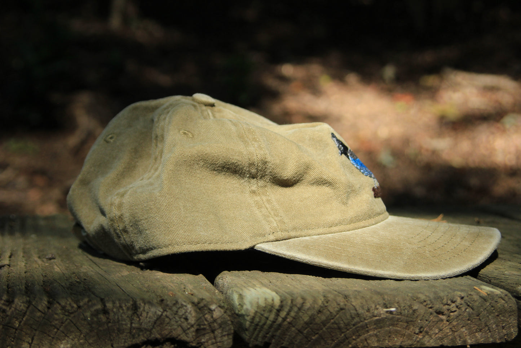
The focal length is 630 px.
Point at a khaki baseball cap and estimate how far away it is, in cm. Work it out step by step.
Pixel: (251, 194)
Opposite edges: (86, 159), (495, 244)
Size in pixels = √((495 − 86)² + (244 − 159)²) = 418 px
True size ≈ 26.1 cm
Distance from the camera = focal length × true size / size in pixels = 630 × 26.1 / 418 = 39.3 cm
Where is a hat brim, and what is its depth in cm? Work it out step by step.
Pixel: (394, 249)
Opposite edges: (257, 249), (496, 247)
Size in pixels = √((496 − 257)² + (249 − 247)²) = 239 px
True size ≈ 14.5 cm
Distance from the camera = focal length × true size / size in pixels = 630 × 14.5 / 239 = 38.2 cm
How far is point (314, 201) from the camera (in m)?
0.396
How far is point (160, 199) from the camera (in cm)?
36.9
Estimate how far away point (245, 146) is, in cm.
39.1
